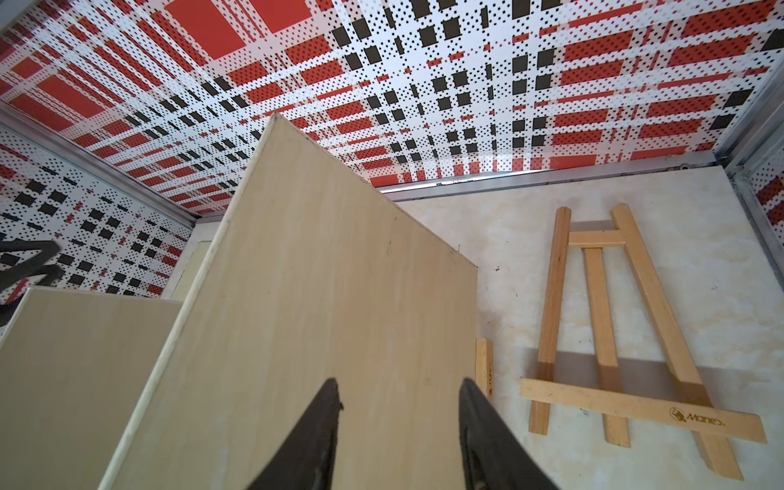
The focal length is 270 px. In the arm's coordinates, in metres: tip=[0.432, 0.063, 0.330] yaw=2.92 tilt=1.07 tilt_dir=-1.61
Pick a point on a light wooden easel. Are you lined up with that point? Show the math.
Light wooden easel: at (714, 424)
Spot straight below the gripper: (478, 424)
Gap right in the image ≈ 0.211 m
Gap up in the image ≈ -0.002 m
Image right, in the arm's axes = (cos(yaw), sin(yaw)) = (cos(2.92), sin(2.92)) = (-0.976, 0.220)
Image up, in the arm's axes = (-sin(yaw), cos(yaw)) = (-0.220, -0.976)
Move = gap right × image right + gap up × image up = 0.211 × (-0.976, 0.220) + (-0.002) × (-0.220, -0.976) = (-0.205, 0.048) m
New position = tip + move = (0.432, 0.063) + (-0.205, 0.048) = (0.227, 0.111) m
Distance to move = √((-0.205)² + 0.048²) = 0.211 m
Lined up (within 0.02 m)? 0.211 ≥ 0.02, so no
